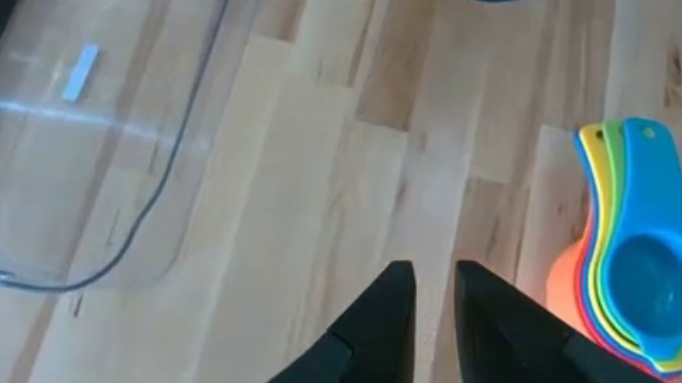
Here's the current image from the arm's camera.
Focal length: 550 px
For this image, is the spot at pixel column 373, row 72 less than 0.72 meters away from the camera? yes
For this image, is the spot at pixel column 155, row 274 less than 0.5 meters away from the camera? yes
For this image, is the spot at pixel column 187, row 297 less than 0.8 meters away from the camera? yes
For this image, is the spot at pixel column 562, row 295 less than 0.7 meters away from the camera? yes
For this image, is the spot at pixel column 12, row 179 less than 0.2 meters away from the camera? no
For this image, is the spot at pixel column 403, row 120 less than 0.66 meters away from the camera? yes
